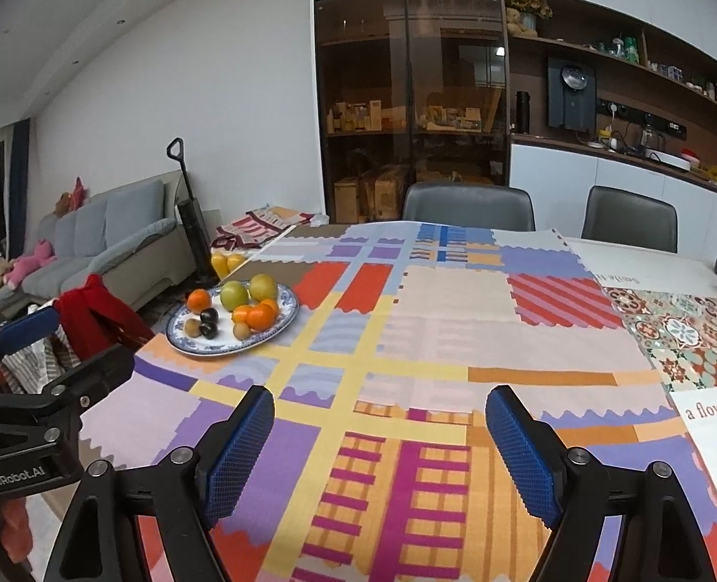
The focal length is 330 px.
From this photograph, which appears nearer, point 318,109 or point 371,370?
point 371,370

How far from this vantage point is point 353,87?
4.362ft

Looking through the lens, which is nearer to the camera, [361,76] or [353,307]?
[353,307]

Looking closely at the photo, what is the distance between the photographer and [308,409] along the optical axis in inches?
12.56

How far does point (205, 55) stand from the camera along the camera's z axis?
1.534 meters

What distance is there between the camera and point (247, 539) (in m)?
0.191

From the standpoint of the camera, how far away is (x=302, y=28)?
4.492ft

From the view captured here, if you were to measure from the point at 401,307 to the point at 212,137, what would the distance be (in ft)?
6.384

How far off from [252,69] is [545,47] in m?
1.597

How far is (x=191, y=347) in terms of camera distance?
0.399 metres

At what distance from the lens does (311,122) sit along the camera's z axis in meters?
1.628

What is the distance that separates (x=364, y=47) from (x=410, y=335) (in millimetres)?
1399

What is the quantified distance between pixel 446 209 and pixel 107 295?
0.853 meters

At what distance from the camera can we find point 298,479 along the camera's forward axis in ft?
0.800

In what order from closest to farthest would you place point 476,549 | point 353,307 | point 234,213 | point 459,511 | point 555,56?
point 476,549 < point 459,511 < point 353,307 < point 555,56 < point 234,213

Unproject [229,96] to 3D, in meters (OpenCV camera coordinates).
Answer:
(-0.818, -1.204, 1.641)

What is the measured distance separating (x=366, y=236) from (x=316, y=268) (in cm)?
19.7

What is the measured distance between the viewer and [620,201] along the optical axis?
75.8 centimetres

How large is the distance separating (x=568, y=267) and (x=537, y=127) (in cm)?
118.3

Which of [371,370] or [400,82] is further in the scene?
[400,82]

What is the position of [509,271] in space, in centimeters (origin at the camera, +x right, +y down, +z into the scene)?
(28.4, -3.9, 56.7)

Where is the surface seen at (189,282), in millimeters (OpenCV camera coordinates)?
(-1272, -67, 2210)

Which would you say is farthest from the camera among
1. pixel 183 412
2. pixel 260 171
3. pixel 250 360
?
pixel 260 171
